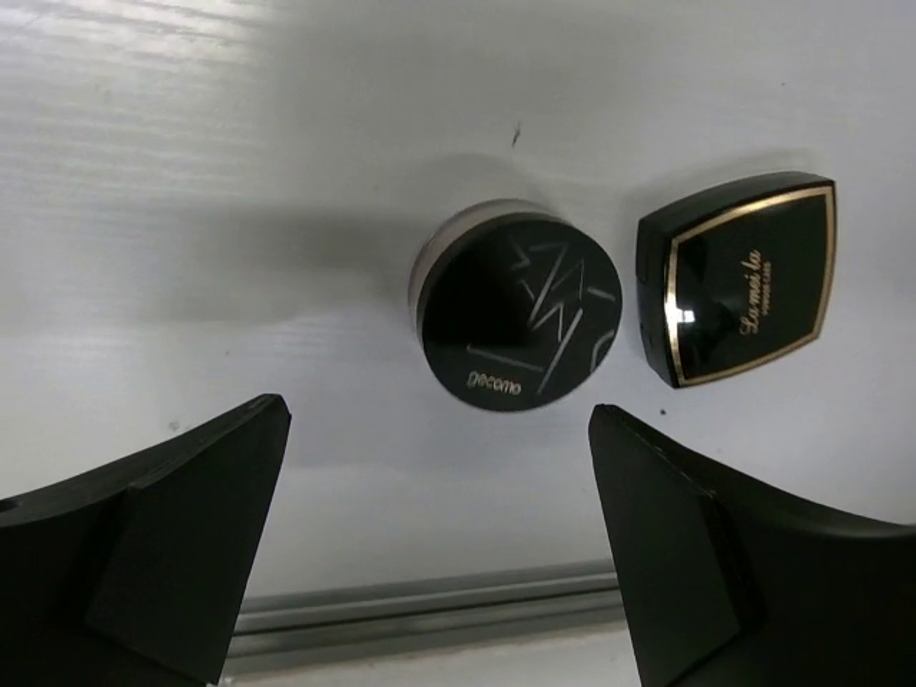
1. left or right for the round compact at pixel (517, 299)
right
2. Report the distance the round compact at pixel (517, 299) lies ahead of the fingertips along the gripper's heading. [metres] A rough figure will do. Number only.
0.03
